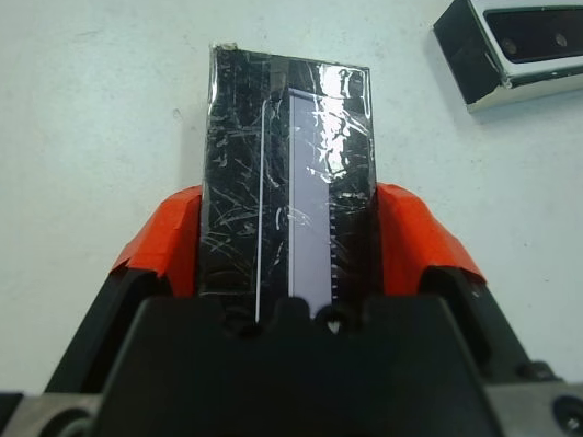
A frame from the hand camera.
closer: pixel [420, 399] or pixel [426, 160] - pixel [420, 399]
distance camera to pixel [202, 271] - 0.101 m
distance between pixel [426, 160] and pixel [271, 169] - 0.108 m
